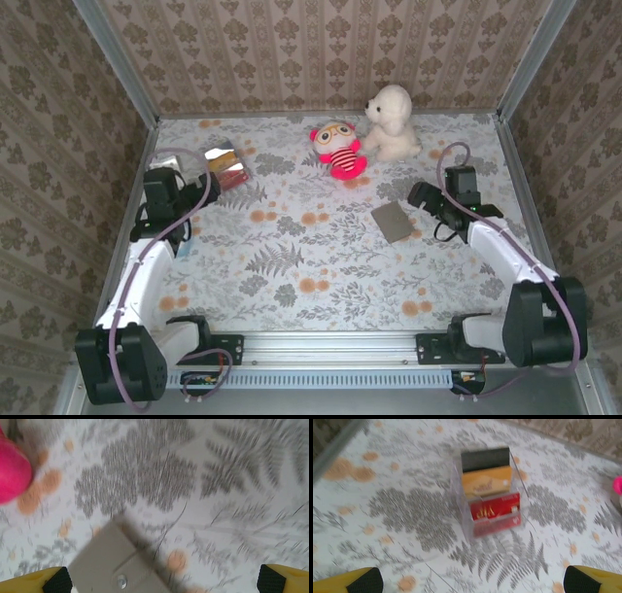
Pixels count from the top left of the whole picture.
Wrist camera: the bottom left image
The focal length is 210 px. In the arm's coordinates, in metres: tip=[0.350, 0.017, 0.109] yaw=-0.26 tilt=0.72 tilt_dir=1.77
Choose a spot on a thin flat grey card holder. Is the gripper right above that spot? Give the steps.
Thin flat grey card holder: pixel (124, 578)
Where the gripper would land: (203, 555)
Error right in the picture: about -0.068 m
Error up in the picture: about -0.019 m
Picture right, in the arm's axes = (cos(yaw), sin(yaw)) = (cos(-0.26), sin(-0.26)) = (0.966, -0.257)
Picture up, in the arm's axes = (-sin(yaw), cos(yaw)) = (0.257, 0.966)
Move = error right * picture right + error up * picture up = -0.068 * (0.966, -0.257) + (-0.019) * (0.257, 0.966) = (-0.071, -0.001) m
Goal = tip + move = (0.350, 0.017) + (-0.071, -0.001) = (0.279, 0.016) m
Length of the move = sqrt((-0.071)^2 + (-0.001)^2) = 0.071 m
Lined up (within 0.02 m)? 0.071 >= 0.02, so no
